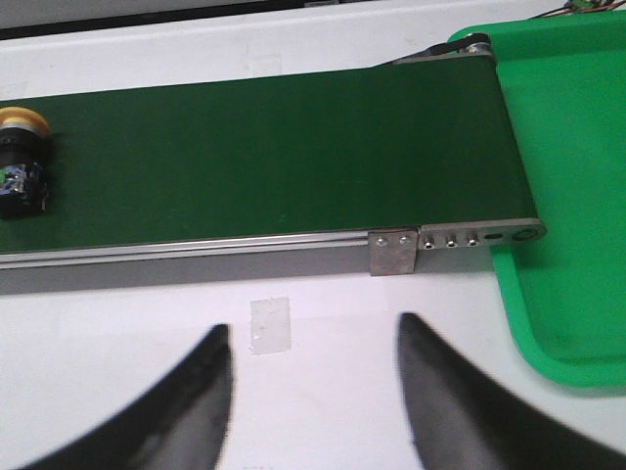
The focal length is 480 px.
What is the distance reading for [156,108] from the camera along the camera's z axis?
39.2 cm

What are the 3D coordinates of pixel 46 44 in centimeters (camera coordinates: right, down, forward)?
(-30.3, -20.6, 55.9)

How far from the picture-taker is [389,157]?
34.8 centimetres

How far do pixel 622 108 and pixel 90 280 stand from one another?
1.586 ft

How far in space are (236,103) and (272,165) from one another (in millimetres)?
70

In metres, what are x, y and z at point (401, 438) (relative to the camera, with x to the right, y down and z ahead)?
(0.061, 0.142, 0.321)

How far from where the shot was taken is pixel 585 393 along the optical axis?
31.8 cm

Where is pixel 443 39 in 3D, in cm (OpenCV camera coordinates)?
(13.7, -18.9, 49.8)

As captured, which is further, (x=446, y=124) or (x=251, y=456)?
(x=446, y=124)

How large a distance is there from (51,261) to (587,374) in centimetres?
36.7

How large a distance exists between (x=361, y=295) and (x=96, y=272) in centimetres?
22.3

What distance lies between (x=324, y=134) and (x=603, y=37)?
0.970 ft

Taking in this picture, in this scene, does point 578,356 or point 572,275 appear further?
point 572,275

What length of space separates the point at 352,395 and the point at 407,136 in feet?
0.619

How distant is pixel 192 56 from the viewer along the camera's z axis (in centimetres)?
52.6

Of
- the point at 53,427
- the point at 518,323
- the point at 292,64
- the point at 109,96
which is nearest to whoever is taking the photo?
the point at 518,323

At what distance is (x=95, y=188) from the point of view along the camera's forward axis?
36.2 cm

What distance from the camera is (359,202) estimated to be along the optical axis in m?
0.332

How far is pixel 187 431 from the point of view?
9.8cm

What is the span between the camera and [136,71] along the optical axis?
52.5 centimetres

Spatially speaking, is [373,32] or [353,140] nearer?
[353,140]

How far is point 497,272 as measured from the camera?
34.1 cm

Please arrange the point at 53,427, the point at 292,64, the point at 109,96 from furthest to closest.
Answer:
the point at 292,64, the point at 109,96, the point at 53,427
